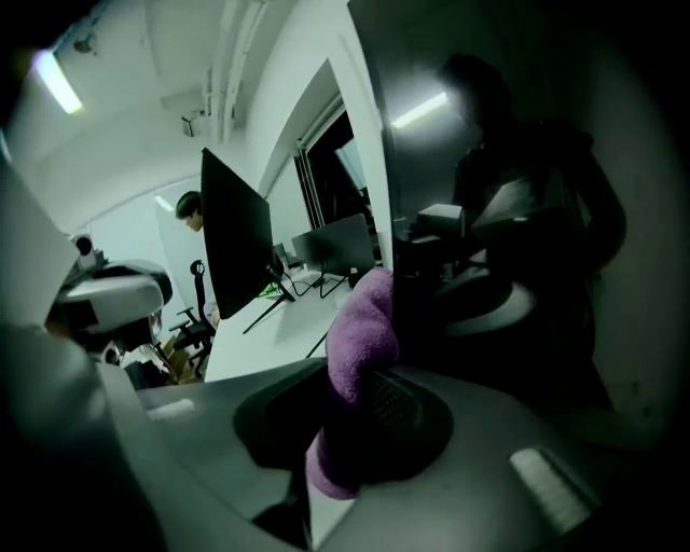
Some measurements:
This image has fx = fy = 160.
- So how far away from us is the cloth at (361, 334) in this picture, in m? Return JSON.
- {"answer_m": 0.090}
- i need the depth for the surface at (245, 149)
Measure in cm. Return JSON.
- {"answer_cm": 208.2}
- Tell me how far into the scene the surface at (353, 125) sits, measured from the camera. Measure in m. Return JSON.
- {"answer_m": 0.497}
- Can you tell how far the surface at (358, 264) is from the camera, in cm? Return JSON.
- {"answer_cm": 65.9}
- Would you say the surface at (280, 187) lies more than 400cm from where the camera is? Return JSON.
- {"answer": false}
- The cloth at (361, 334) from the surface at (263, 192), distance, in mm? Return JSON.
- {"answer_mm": 2665}
